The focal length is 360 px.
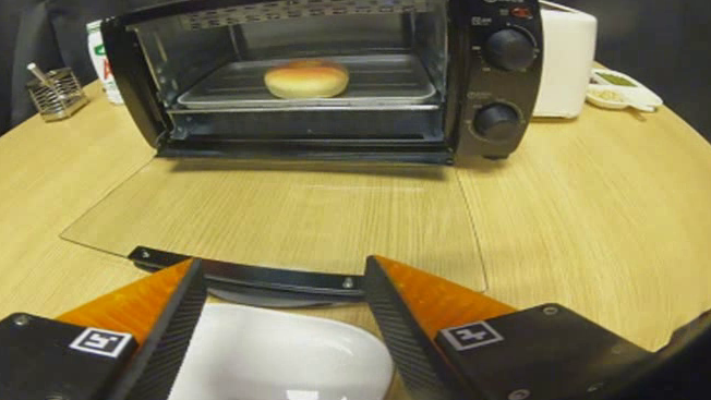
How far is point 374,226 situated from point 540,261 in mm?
131

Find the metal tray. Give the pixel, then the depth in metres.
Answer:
[228, 87], 0.331 metres

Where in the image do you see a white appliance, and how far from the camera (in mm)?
(566, 58), 323 mm

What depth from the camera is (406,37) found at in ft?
1.305

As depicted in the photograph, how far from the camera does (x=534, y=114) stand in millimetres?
374

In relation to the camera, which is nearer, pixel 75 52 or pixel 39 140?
pixel 39 140

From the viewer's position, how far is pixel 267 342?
191mm

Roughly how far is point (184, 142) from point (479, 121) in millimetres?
274

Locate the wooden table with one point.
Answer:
[610,216]

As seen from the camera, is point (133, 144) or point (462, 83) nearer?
point (462, 83)

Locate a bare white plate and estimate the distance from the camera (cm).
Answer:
[272,379], 17.1 cm

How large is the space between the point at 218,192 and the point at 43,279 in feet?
0.644

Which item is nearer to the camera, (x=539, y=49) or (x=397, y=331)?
(x=397, y=331)

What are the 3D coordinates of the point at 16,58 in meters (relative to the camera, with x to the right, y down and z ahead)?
(-1.097, -0.491, 0.677)

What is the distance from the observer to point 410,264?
241 mm

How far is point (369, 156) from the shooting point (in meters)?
0.302

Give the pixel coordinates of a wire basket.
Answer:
[57, 93]

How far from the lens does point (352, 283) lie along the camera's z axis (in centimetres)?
17.8

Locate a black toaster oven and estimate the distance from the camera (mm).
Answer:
(501,63), 221 mm

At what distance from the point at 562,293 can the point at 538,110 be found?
0.855 feet

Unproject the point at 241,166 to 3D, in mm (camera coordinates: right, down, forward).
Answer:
(-113, -37, 340)

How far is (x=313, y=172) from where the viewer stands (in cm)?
32.9

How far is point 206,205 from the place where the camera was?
29.5cm
